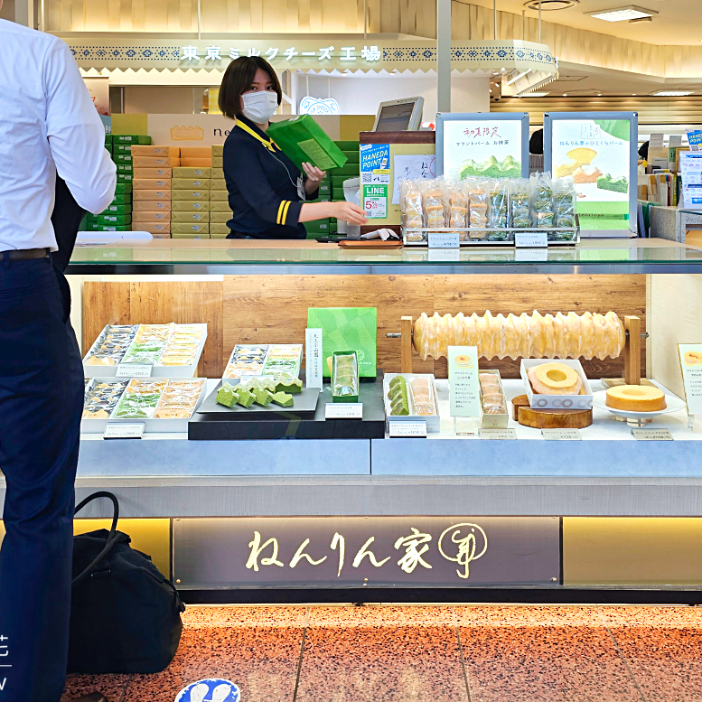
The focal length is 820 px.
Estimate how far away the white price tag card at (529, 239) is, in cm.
244.4
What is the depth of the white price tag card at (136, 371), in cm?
260.9
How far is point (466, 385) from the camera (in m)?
2.436
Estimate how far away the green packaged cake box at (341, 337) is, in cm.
275.4
